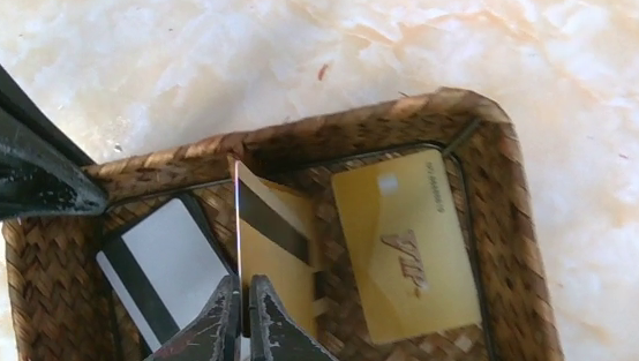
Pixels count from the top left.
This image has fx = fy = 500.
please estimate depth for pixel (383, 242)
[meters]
Somewhere near 0.25 m.

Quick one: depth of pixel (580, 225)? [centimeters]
The depth is 25 cm.

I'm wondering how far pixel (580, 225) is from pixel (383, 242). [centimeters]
9 cm

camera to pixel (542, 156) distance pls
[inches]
Around 10 in.

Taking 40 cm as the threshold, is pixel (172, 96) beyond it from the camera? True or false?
False.

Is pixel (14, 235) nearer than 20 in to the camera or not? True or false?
True.

